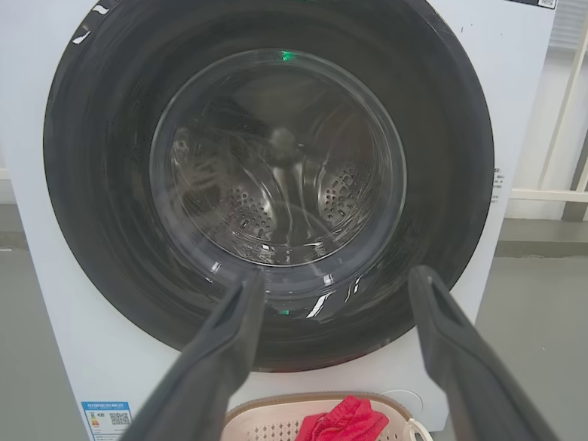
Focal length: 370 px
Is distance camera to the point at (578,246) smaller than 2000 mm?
Yes.
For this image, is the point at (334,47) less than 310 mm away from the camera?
No.
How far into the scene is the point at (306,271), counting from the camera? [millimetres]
500
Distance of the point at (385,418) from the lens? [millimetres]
511
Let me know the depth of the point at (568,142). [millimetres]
1244
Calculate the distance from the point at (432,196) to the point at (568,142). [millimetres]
1191
